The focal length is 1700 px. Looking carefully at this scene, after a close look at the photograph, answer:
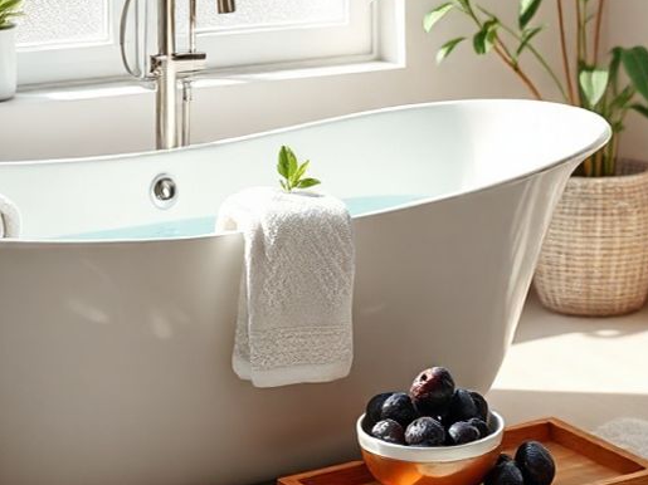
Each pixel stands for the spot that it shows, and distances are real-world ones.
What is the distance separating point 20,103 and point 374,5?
104 cm

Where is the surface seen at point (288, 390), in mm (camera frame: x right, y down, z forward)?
(-59, 250, 2912)

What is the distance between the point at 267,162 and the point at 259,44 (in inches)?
25.3

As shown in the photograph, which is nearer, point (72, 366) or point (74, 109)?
point (72, 366)

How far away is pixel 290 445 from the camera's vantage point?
297 centimetres

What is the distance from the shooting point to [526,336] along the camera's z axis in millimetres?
4177

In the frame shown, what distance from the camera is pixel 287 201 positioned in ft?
9.06

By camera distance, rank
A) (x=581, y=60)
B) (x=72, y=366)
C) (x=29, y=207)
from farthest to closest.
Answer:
(x=581, y=60) > (x=29, y=207) > (x=72, y=366)

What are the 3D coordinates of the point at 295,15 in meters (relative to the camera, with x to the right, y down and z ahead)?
(-0.07, -0.56, 4.21)

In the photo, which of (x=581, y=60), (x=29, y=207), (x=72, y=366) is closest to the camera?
(x=72, y=366)

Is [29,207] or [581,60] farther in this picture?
[581,60]

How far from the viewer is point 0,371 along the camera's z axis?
2.69 m

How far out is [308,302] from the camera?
2.74 m

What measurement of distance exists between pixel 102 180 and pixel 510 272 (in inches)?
33.3

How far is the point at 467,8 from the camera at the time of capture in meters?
4.06

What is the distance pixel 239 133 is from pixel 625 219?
100cm

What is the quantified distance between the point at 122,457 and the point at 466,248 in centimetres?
71

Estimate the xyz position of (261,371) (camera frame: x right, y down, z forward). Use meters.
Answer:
(-0.10, 0.20, 2.73)

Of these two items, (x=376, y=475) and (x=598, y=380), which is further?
(x=598, y=380)

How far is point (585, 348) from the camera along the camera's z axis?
4.05 m

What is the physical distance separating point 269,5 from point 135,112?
1.79 feet

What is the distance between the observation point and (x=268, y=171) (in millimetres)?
3565

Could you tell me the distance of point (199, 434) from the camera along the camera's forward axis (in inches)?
112
